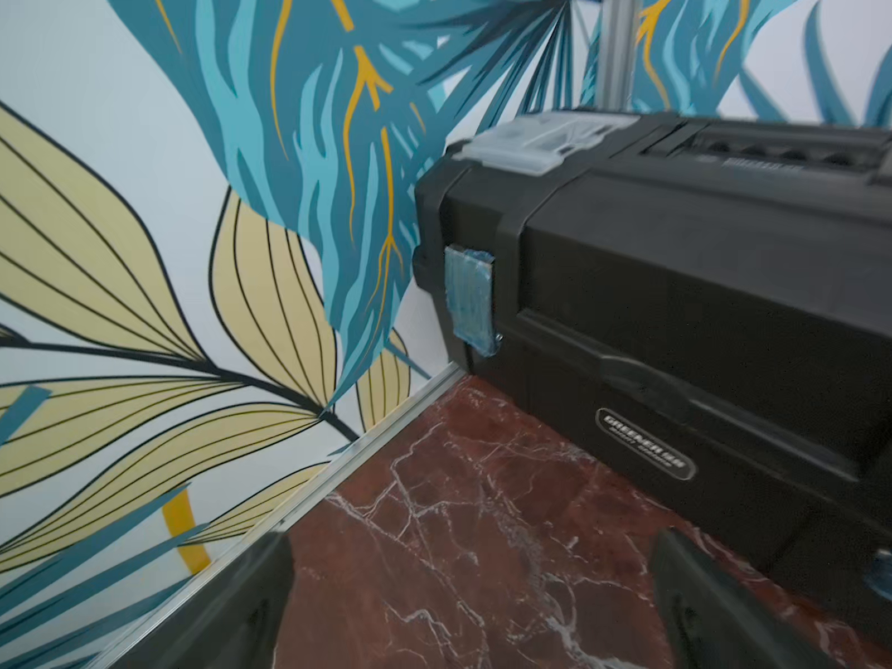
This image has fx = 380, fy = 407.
Fingertips to the black toolbox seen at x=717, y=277: how far? (in cm)
13.7 cm
Fingertips to the framed badge: how far? (in cm)
17.1 cm
